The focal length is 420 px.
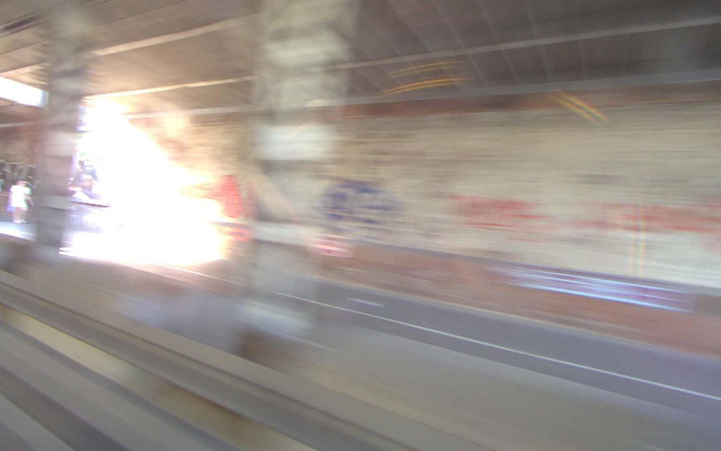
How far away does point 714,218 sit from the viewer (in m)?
6.57

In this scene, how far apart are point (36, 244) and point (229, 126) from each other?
27.0ft

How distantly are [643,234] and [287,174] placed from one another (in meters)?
6.53

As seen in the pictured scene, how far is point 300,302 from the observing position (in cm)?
699

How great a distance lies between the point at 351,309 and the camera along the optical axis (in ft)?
22.8

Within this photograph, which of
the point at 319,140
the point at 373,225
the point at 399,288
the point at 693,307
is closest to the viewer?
the point at 693,307

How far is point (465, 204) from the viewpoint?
28.3ft

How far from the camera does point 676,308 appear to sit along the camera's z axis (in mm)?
6616

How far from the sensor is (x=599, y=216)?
7.37 m

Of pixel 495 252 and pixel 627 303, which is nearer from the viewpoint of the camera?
pixel 627 303

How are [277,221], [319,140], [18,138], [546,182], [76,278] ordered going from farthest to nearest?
[18,138] > [319,140] > [546,182] > [76,278] > [277,221]

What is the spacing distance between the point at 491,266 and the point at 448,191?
1.76 m

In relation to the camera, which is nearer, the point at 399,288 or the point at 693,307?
the point at 693,307

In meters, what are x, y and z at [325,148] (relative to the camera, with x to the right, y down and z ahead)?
(-0.87, -1.85, 10.56)

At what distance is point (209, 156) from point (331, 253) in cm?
553

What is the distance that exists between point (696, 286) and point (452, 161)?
4.63 m

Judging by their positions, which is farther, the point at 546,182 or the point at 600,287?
the point at 546,182

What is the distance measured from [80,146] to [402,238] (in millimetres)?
6185

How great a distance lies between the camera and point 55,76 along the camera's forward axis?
15.5 ft

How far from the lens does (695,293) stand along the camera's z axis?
650 cm

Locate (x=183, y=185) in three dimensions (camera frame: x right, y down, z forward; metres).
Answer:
(-5.68, -1.22, 13.41)

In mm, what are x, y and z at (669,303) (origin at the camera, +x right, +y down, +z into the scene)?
(4962, 1206, 6656)

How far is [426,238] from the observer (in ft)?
29.4
